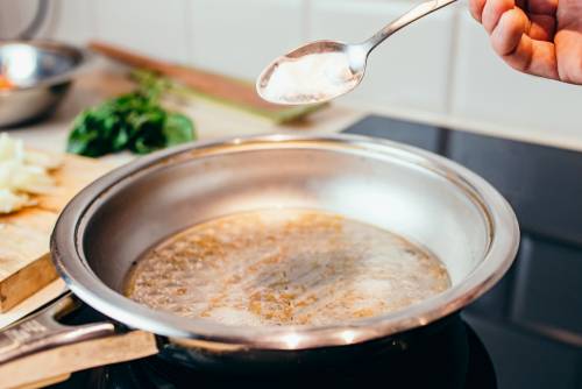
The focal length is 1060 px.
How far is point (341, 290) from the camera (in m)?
0.530
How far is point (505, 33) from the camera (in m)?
0.510
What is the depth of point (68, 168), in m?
0.638
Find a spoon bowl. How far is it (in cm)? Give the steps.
Location: (313, 73)
Edges: (256, 89), (367, 57)
Span in the image = √((367 - 256)² + (89 - 57)²) = 116 px
Actual span ≈ 6.0 cm
Depth = focal length × actual span / span in the image = 1060 × 6.0 / 116 = 54.8 cm
